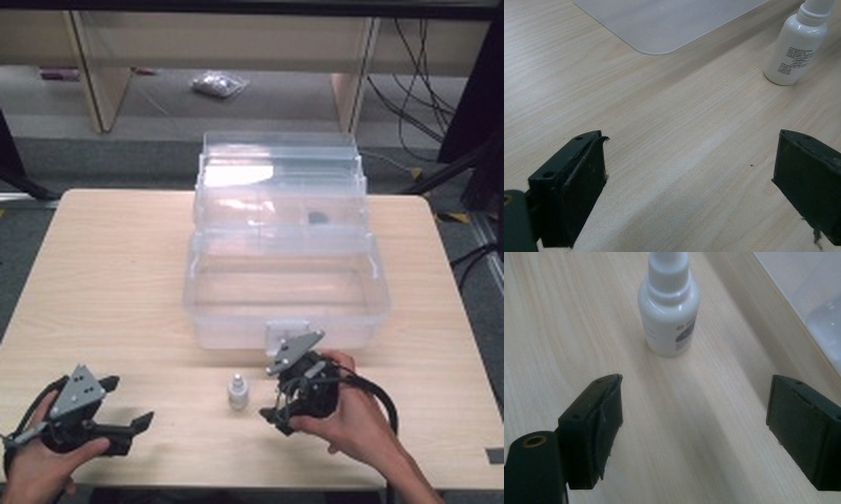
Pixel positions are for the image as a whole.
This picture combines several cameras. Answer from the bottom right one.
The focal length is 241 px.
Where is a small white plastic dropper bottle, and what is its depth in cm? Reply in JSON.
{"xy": [669, 302], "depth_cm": 10.6}
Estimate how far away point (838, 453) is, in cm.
6.9
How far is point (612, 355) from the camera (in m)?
0.160
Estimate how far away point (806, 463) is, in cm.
7.7
